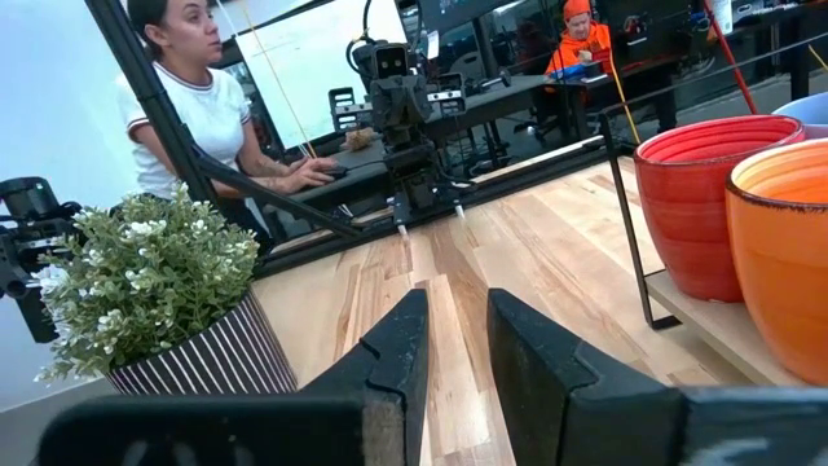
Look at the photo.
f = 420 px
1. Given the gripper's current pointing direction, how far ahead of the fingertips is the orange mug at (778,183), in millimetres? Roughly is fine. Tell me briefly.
Approx. 110 millimeters.
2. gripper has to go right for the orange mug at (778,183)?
yes
